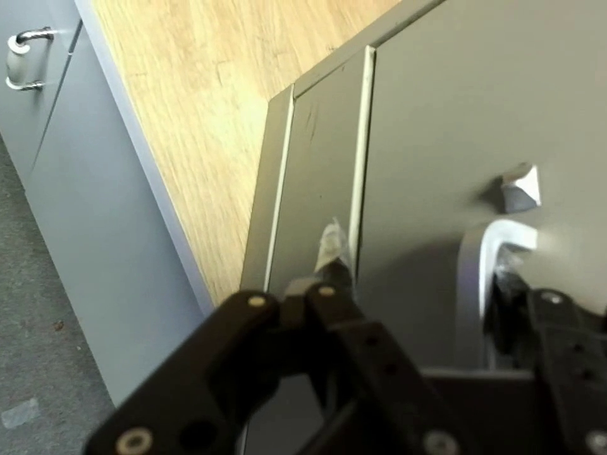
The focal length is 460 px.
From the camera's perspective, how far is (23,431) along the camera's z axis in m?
1.029

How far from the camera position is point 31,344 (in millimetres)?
1055

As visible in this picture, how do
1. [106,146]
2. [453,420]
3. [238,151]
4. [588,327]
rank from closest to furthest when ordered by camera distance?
1. [453,420]
2. [588,327]
3. [238,151]
4. [106,146]

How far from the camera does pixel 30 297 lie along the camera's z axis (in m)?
1.065

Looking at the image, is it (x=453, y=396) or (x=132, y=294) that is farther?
(x=132, y=294)

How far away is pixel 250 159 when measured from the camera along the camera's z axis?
1.236 feet

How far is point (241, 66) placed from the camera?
393 mm

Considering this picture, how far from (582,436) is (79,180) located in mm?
623

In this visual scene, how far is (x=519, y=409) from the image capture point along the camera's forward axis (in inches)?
3.38

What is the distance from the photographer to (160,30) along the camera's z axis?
1.180 feet

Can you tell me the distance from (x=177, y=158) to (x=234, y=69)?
0.331 ft

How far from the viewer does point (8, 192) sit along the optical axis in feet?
3.521

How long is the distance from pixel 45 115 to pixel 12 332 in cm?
63.2

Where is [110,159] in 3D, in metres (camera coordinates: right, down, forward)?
(-0.183, -0.064, 0.444)

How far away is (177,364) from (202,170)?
269mm

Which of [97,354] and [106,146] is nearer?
[106,146]

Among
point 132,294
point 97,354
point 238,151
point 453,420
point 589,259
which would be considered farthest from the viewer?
point 97,354

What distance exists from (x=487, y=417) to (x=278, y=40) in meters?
0.399

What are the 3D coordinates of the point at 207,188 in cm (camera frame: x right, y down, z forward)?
(-7.2, -3.0, 34.9)

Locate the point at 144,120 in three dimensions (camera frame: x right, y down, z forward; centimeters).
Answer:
(-11.3, -7.7, 33.4)

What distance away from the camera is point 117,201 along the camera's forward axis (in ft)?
1.562

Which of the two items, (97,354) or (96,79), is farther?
(97,354)

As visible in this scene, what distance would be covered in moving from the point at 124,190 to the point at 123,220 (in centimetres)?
5.3
